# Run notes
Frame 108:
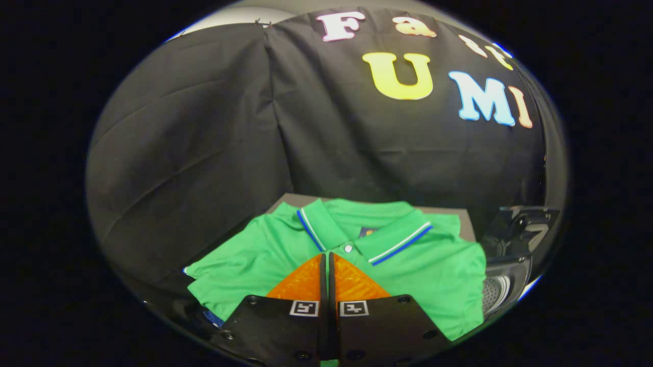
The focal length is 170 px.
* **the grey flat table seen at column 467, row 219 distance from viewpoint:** 216 mm
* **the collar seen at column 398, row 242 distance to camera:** 194 mm
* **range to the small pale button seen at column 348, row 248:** 206 mm
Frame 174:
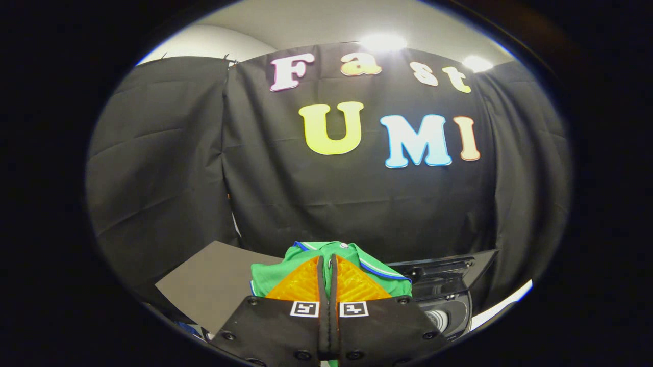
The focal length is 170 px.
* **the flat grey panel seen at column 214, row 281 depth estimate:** 240 mm
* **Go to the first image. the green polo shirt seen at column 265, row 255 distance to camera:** 208 mm
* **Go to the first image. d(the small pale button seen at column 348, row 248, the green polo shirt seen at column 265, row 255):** 117 mm
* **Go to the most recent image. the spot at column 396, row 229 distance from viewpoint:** 857 mm
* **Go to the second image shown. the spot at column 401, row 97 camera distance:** 710 mm
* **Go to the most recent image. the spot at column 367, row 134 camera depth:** 793 mm
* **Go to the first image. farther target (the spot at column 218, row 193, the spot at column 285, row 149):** the spot at column 285, row 149
